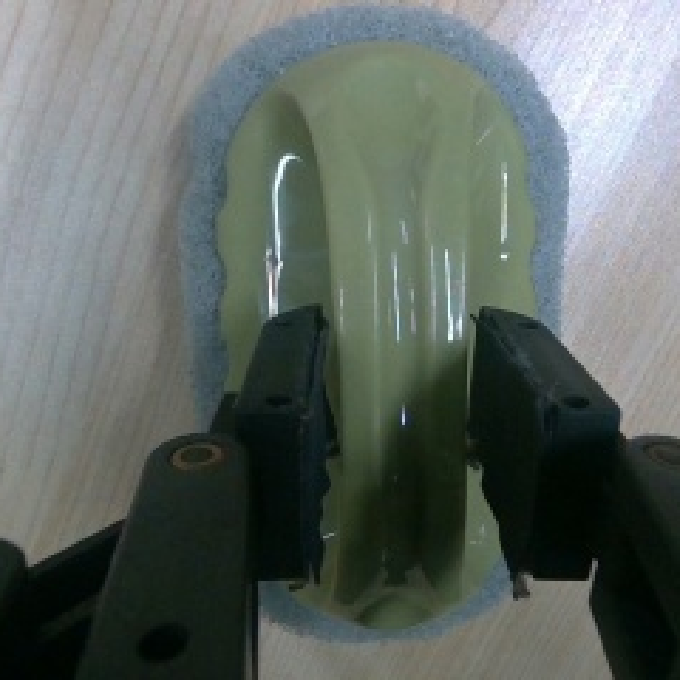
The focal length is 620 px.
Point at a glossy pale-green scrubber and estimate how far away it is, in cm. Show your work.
Location: (378, 219)
Edges: (389, 41), (389, 633)
Span in pixels = 633 - 41 = 592 px
Real span ≈ 9.3 cm
Distance = focal length × real span / span in pixels = 620 × 9.3 / 592 = 9.7 cm
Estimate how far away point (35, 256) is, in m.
0.144
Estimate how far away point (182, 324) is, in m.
0.149
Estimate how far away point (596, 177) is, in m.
0.146
